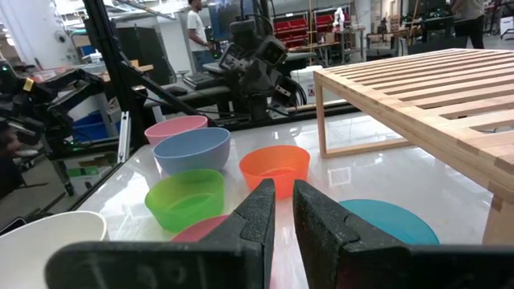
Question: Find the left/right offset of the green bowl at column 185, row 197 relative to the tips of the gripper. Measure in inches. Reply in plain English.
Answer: For the fingers to line up with the green bowl at column 185, row 197, the hand should shift 5.8 in left.

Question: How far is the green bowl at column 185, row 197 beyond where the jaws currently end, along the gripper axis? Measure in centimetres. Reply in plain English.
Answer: Projected onto the approach axis, the distance from the fingertips to the green bowl at column 185, row 197 comes to 30.4 cm.

